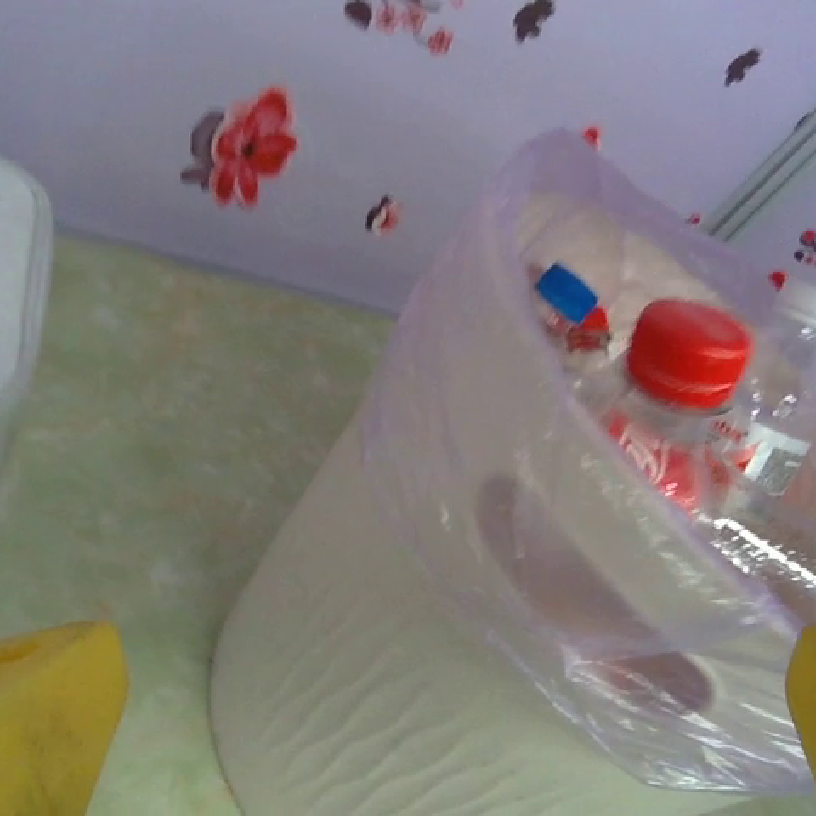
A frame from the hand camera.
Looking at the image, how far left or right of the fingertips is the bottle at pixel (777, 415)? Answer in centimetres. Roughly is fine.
right: 16cm
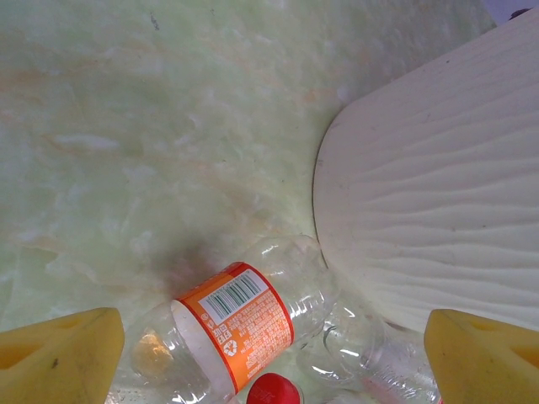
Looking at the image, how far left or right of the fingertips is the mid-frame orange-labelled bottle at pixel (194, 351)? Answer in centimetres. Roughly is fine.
left: 4cm
